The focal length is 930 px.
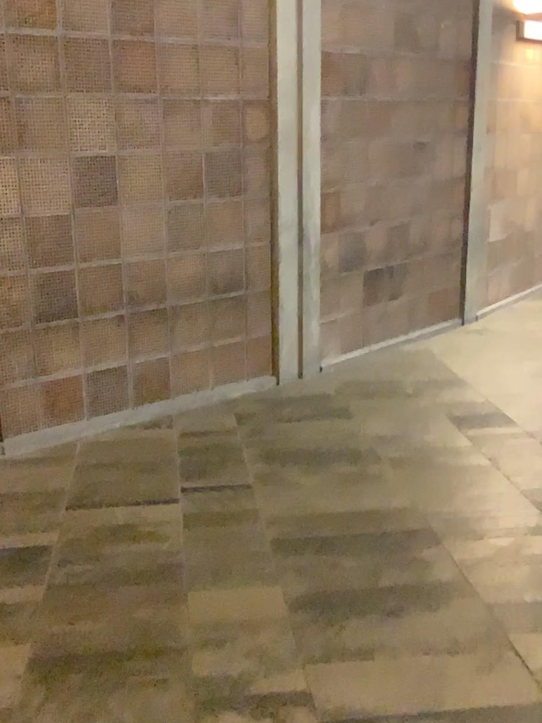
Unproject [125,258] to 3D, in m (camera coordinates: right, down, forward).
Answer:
(-0.71, -0.50, 4.53)

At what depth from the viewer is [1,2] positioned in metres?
3.90

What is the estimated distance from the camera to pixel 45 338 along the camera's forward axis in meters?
4.31

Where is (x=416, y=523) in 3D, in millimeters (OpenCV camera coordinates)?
(536, 599, 3441)

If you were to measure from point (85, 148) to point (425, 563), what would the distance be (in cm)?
243

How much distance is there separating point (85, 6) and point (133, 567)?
8.24 feet

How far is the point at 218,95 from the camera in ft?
15.5

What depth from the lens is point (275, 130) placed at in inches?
196

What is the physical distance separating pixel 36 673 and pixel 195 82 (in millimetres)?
3072

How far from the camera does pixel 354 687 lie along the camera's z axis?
2451mm

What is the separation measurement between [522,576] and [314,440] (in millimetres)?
1482

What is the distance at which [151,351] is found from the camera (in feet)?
15.5

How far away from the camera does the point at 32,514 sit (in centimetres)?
356

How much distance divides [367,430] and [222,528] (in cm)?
125

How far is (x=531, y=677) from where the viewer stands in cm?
248

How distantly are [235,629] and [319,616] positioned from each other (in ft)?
0.85

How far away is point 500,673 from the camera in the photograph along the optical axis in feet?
8.20

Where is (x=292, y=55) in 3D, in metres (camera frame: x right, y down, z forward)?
(0.12, -1.63, 5.00)
